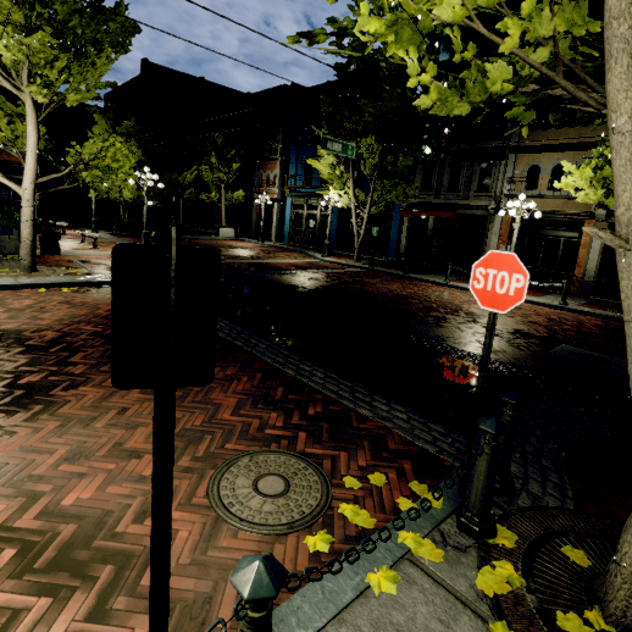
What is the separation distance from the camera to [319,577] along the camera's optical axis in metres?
1.77

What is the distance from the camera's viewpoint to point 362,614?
2.31 m

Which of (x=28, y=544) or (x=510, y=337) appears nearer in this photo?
(x=28, y=544)

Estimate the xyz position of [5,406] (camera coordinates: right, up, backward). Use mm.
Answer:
(-3333, -959, -4222)

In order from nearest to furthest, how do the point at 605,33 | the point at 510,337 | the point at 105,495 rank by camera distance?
the point at 605,33, the point at 105,495, the point at 510,337

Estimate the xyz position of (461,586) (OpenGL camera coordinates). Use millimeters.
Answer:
(895, -1649, -2554)

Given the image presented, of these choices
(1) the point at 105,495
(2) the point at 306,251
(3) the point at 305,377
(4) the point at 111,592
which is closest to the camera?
(4) the point at 111,592

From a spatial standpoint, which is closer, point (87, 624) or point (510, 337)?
point (87, 624)

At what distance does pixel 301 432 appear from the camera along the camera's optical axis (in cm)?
432

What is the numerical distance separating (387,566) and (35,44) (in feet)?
35.8

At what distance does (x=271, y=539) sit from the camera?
2.92m

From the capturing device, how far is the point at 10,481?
3200mm

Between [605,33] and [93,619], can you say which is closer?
[605,33]

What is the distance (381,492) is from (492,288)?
6.50 feet

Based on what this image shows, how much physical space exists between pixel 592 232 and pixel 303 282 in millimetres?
11925

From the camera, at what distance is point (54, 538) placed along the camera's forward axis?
2742 millimetres

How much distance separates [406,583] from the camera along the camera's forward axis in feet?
8.30

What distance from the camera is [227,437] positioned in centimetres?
409

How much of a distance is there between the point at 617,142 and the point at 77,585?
13.0 ft

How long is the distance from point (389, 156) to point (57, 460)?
17691 mm

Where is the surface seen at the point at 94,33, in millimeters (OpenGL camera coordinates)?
(-5314, 6786, -8778)

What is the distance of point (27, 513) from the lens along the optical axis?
2.91 meters

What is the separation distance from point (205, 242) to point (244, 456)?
24.2m
